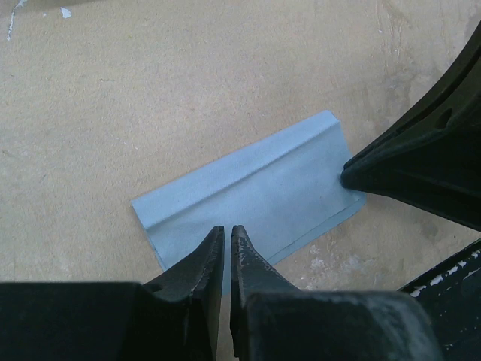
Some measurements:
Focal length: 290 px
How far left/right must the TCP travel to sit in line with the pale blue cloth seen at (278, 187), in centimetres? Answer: Right 2.9 cm.
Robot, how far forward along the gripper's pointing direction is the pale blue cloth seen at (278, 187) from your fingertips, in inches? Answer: 1.5 in.
